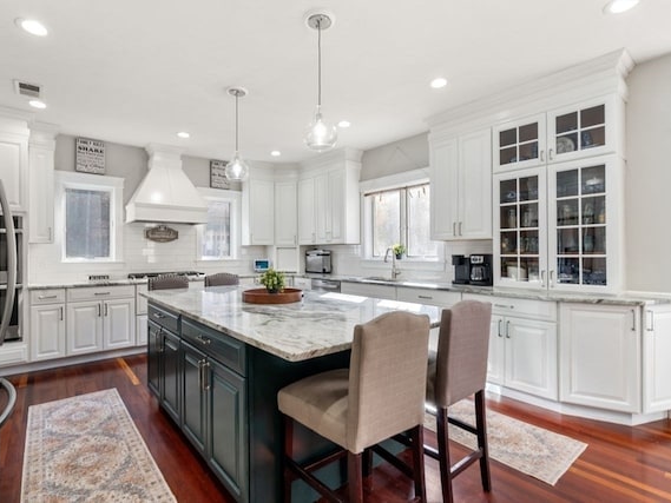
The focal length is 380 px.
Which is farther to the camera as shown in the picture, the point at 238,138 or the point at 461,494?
the point at 238,138

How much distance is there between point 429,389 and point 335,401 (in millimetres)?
579

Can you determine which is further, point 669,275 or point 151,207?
point 151,207

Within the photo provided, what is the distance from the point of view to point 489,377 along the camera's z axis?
11.1 ft

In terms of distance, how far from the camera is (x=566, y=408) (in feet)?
9.86

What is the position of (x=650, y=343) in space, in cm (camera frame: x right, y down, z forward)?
(219, 64, 273)

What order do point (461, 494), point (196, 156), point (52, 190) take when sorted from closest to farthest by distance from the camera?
point (461, 494)
point (52, 190)
point (196, 156)

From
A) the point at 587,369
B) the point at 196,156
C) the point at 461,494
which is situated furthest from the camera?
the point at 196,156

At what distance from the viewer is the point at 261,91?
11.0 feet

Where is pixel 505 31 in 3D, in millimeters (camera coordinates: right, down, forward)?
(1106, -1442, 2529)

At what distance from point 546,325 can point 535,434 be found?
82 cm

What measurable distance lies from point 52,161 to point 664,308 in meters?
5.86

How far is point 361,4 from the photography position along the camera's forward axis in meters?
2.20

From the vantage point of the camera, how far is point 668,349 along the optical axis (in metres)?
2.81

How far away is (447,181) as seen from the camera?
3.97 meters

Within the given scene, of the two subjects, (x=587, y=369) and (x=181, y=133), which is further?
(x=181, y=133)

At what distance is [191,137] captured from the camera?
4627mm

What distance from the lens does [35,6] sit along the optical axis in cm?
214

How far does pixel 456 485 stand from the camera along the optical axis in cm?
208

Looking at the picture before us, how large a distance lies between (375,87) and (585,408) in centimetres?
306

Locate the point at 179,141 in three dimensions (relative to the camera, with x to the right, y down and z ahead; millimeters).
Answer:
(-2016, -1418, 4829)

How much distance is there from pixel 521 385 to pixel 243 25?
340 centimetres

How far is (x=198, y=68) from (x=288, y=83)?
2.37 feet
